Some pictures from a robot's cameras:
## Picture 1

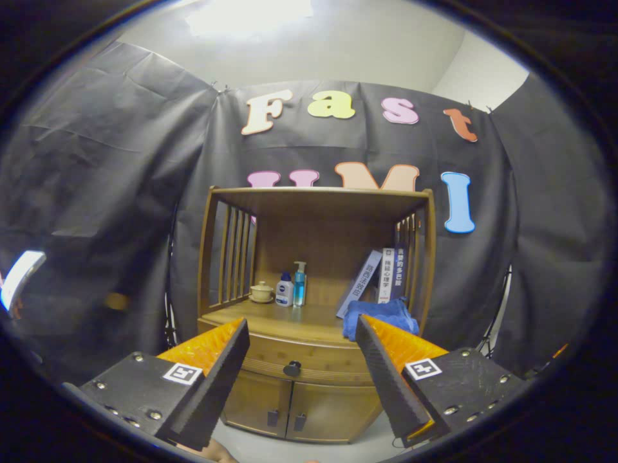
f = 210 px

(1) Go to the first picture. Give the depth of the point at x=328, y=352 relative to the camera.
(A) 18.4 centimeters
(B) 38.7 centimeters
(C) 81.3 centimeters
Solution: B
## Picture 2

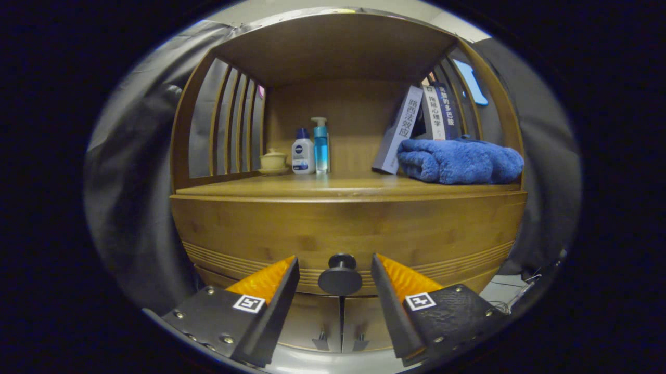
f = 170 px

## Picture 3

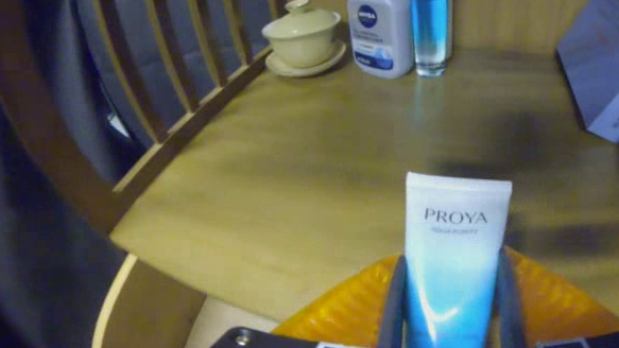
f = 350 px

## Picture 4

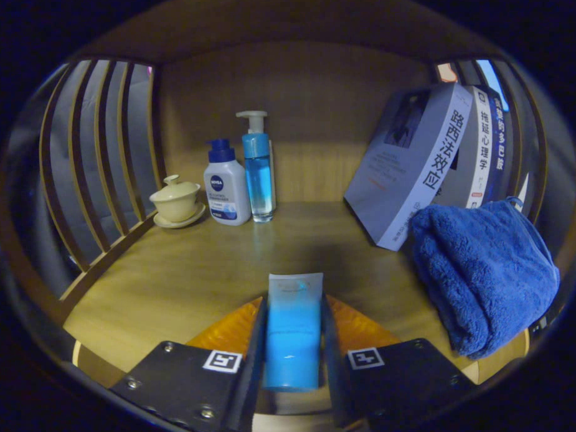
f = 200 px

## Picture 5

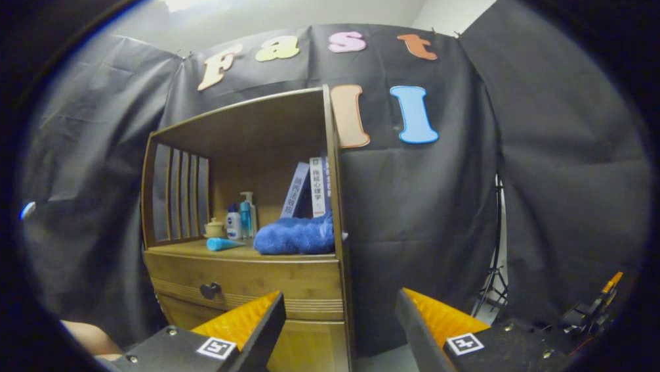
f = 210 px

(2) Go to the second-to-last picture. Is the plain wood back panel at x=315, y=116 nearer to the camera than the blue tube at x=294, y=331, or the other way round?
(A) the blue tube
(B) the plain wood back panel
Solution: A
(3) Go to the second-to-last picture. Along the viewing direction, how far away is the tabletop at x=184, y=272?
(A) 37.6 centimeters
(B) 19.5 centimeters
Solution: B
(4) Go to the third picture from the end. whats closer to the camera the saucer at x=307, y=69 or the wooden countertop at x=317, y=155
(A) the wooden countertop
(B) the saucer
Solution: A
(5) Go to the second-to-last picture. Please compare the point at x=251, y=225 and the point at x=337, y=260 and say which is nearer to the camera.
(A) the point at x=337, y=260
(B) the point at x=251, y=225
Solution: A
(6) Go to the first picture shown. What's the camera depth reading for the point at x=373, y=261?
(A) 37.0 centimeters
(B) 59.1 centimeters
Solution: B
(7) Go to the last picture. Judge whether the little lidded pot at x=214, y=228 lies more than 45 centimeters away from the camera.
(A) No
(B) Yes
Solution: B
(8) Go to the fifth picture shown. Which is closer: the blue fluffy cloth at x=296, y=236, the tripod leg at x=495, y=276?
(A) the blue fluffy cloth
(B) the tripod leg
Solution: A
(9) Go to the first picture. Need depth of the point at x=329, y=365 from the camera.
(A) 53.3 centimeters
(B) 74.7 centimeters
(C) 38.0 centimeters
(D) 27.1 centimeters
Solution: C
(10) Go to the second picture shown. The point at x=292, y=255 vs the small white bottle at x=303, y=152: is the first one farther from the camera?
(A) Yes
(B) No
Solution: B
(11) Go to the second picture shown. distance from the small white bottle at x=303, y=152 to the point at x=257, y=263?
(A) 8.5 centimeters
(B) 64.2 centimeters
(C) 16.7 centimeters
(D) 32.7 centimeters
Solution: D
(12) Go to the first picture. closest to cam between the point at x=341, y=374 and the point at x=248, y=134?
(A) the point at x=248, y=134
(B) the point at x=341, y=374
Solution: B
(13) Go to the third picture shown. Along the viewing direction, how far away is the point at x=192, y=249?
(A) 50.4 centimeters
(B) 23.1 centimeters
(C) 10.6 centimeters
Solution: B
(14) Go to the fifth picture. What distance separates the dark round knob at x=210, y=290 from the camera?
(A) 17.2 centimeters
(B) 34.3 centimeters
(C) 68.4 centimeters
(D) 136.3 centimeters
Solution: B
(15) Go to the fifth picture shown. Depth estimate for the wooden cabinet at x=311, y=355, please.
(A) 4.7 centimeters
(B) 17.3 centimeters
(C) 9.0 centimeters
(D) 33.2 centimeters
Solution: D
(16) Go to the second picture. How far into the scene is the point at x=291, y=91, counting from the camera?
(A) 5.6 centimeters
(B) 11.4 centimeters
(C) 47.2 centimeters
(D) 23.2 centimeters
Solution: C
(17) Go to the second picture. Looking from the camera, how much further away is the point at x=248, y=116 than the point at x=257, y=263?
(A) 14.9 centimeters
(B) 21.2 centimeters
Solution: B
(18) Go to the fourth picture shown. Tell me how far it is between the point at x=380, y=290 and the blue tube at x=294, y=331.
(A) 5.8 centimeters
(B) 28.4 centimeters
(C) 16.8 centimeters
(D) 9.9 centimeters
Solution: D
